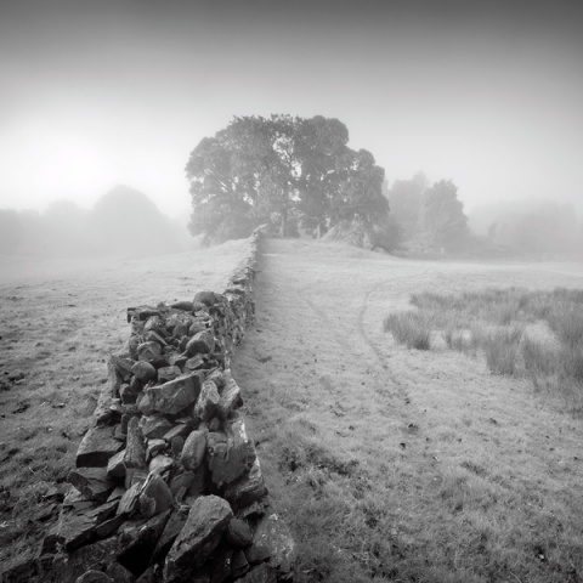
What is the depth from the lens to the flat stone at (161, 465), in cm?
254.6
